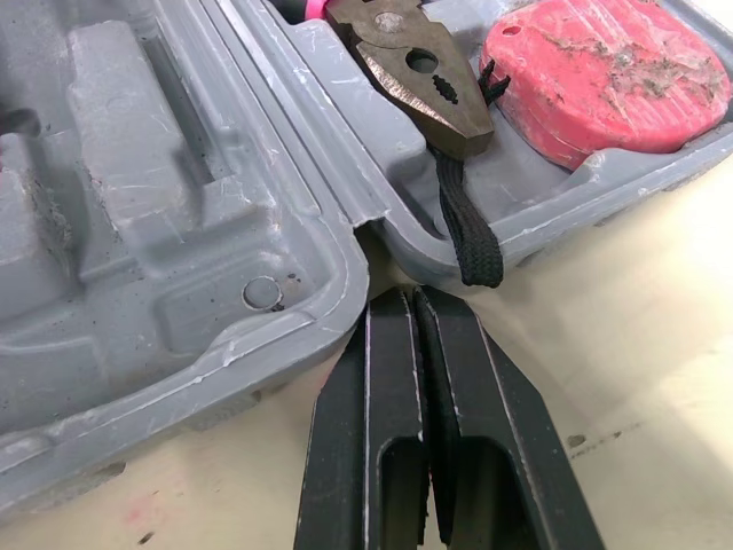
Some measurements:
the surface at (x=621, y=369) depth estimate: 11.0 cm.
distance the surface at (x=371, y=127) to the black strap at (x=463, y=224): 3.3 cm.
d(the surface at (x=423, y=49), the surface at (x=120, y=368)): 10.1 cm.
